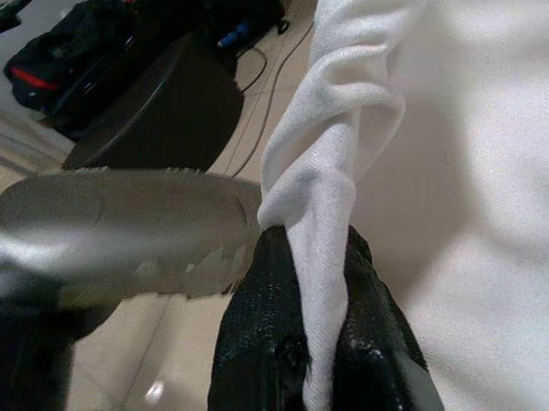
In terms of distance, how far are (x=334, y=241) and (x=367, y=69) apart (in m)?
0.039

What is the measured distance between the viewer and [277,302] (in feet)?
0.200

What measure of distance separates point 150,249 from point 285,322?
0.571 feet

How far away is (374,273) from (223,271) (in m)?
0.194

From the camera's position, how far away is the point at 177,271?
229 millimetres

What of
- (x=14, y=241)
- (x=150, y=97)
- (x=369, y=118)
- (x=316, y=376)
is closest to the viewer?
(x=316, y=376)

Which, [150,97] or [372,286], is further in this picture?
[150,97]

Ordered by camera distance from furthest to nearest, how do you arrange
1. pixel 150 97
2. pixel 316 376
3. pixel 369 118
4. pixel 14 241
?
pixel 150 97 > pixel 14 241 > pixel 369 118 > pixel 316 376

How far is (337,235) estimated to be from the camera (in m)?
0.062

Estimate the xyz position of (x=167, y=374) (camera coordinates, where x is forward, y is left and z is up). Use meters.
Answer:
(0.879, 0.269, -0.439)

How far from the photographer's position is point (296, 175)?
0.069 metres

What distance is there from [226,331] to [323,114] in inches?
1.79

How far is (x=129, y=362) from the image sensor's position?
95.6 centimetres

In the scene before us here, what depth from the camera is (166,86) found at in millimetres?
960

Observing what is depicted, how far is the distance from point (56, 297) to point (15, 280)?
0.023 metres

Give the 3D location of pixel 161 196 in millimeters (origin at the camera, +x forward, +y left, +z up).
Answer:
(229, 74, 4)

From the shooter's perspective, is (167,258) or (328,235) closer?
(328,235)

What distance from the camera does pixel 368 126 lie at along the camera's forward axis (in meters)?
0.082

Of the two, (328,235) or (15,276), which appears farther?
(15,276)

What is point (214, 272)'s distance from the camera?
0.804 feet

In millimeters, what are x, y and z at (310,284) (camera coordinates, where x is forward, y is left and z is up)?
(61, -6, -15)

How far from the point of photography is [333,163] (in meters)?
0.065

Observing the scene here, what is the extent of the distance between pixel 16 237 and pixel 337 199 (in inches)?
7.59
